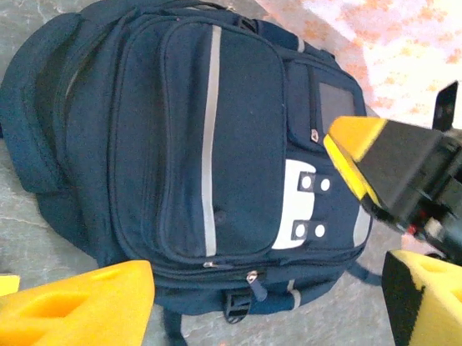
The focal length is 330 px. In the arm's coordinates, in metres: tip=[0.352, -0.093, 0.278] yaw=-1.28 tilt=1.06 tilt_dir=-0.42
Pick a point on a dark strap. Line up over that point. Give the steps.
Dark strap: pixel (171, 318)
Going straight down, the gripper lands at: (24, 250)
Error right in the image: about 0.141 m
Error up in the image: about -0.074 m
Image right, in the arm's axes = (cos(yaw), sin(yaw)) = (cos(-1.28), sin(-1.28)) = (0.287, -0.958)
Image up, in the arm's axes = (-sin(yaw), cos(yaw)) = (0.958, 0.287)
Move = error right * image right + error up * image up = 0.141 * (0.287, -0.958) + (-0.074) * (0.958, 0.287) = (-0.030, -0.156) m
Target = tip + move = (0.352, -0.093) + (-0.030, -0.156) = (0.322, -0.249) m
Length of the move = sqrt((-0.030)^2 + (-0.156)^2) = 0.159 m
Lined up before moving (within 0.02 m)? 0.159 >= 0.02, so no
